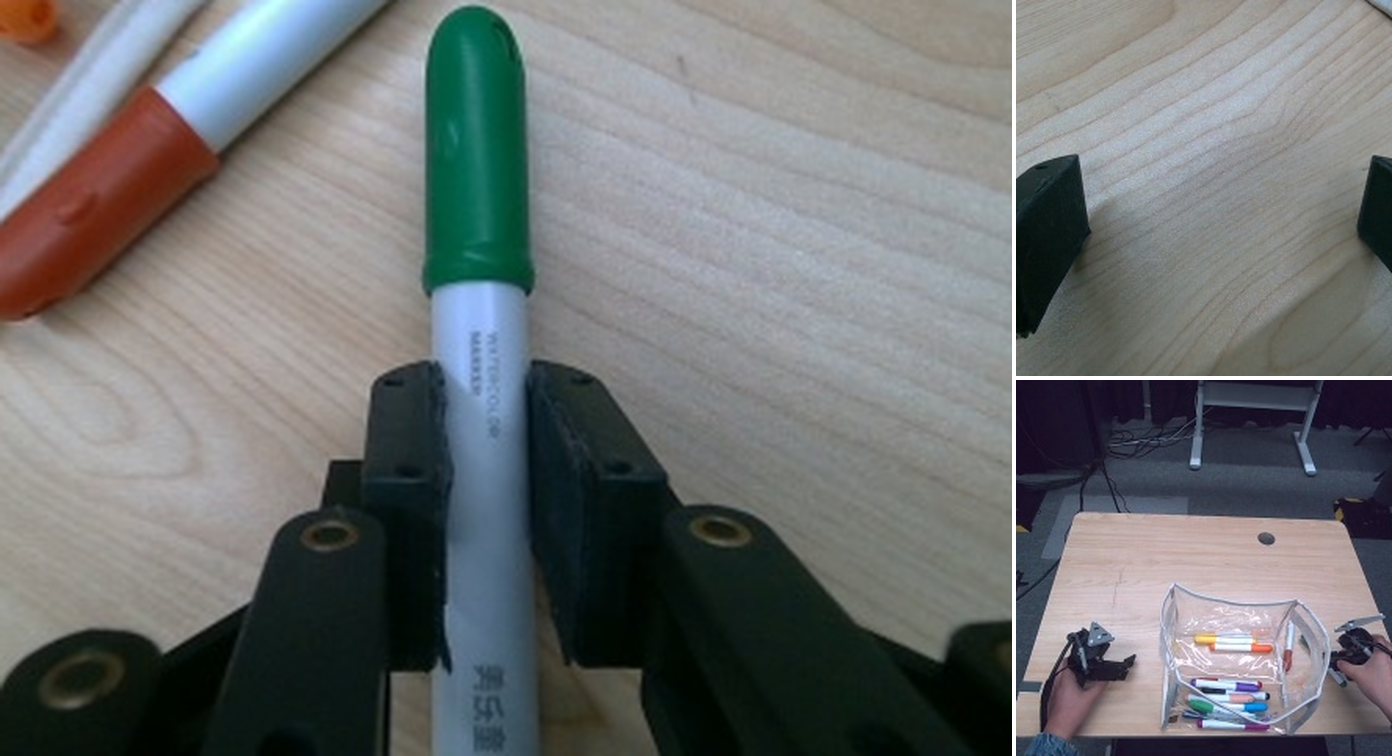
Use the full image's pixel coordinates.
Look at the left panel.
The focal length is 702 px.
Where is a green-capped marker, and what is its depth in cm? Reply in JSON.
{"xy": [478, 162], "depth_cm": 9.2}
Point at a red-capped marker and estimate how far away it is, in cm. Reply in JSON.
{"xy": [108, 178], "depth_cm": 11.6}
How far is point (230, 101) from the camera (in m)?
0.118
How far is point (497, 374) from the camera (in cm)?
9.0
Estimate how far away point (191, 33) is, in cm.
13.3
